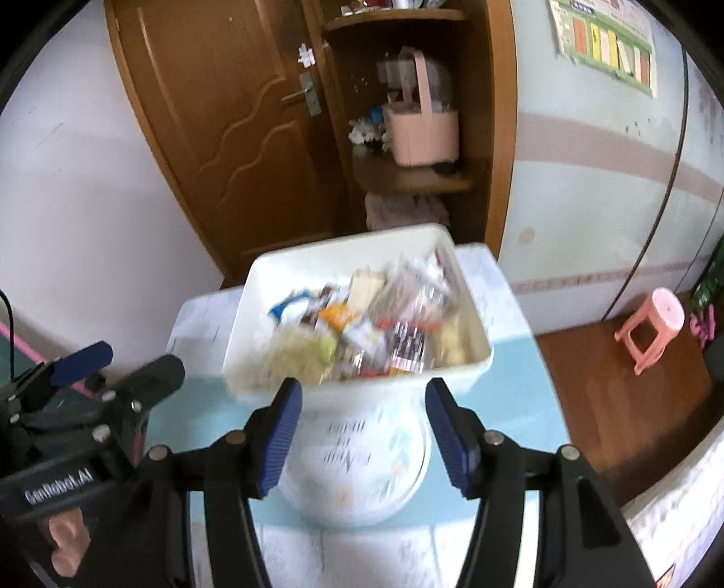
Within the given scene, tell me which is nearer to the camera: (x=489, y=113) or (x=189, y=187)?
(x=489, y=113)

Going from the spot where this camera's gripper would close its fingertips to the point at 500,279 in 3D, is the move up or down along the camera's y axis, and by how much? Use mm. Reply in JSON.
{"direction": "up", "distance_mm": 92}

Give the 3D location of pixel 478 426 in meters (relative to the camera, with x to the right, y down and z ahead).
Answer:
(0.039, 0.039, 0.082)

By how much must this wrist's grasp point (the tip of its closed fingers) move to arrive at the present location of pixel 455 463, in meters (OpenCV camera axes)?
(0.028, 0.012, -0.055)

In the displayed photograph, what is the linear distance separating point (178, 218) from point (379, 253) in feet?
4.035

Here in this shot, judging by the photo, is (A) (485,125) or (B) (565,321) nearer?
(A) (485,125)

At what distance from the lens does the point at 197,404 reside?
1.245ft

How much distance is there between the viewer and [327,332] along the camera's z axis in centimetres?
39.3

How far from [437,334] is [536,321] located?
86.5 centimetres

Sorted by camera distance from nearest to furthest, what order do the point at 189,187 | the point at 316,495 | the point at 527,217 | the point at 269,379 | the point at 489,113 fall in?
the point at 316,495
the point at 269,379
the point at 489,113
the point at 527,217
the point at 189,187

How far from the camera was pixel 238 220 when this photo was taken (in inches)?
49.73

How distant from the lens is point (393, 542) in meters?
0.229

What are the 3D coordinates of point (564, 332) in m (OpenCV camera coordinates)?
(0.924, 0.094, 1.025)

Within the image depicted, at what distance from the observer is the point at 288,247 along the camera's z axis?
4.687 ft

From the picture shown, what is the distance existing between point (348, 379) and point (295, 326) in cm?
11.7

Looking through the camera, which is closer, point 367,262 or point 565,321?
point 367,262

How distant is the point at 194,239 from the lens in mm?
1256

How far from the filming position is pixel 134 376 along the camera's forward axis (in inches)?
3.44

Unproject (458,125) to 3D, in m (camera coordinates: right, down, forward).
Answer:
(0.241, -0.468, 0.553)

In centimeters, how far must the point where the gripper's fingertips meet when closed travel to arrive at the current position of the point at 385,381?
14.5

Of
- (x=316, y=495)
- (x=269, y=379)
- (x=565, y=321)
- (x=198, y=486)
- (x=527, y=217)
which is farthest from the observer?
(x=565, y=321)

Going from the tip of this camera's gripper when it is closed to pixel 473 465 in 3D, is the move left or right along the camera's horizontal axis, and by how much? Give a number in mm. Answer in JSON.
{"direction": "right", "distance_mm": 32}

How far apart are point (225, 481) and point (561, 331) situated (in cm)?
136.1

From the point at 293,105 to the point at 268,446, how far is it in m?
1.185

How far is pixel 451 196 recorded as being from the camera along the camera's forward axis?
0.795 m

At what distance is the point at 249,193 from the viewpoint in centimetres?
115.6

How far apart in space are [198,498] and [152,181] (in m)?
1.303
